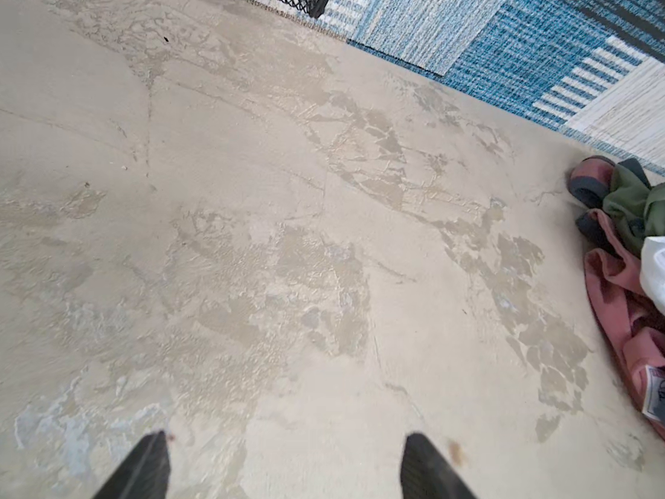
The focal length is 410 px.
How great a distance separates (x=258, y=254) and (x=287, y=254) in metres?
0.022

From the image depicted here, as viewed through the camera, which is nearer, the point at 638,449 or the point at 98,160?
the point at 98,160

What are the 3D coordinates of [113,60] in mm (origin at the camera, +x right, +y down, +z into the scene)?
(-159, -128, 271)

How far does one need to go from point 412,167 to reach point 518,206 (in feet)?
0.439

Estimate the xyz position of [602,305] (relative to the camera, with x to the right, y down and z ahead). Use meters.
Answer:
(0.253, 0.048, 0.423)

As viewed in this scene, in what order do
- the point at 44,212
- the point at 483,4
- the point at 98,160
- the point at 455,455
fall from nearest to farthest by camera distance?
1. the point at 44,212
2. the point at 98,160
3. the point at 455,455
4. the point at 483,4

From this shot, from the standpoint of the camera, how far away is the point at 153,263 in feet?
0.754

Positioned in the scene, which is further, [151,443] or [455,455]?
[455,455]

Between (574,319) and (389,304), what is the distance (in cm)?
21.0

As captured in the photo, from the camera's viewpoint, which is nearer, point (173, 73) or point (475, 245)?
point (173, 73)

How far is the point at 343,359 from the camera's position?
0.269 m

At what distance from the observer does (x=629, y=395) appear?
1.320 feet

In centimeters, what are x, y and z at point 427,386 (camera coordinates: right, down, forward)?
(6.2, 8.7, 29.3)

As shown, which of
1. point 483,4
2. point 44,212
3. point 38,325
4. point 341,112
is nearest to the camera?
point 38,325

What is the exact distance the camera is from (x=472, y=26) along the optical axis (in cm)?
44.8

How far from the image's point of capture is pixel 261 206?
0.284 m

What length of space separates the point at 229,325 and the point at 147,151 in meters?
0.121

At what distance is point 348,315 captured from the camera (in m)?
0.284

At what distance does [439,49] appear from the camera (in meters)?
0.466

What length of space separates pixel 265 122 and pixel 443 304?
19.5cm

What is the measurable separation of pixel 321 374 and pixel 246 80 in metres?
0.225

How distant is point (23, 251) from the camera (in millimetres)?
198

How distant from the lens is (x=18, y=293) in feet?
0.622
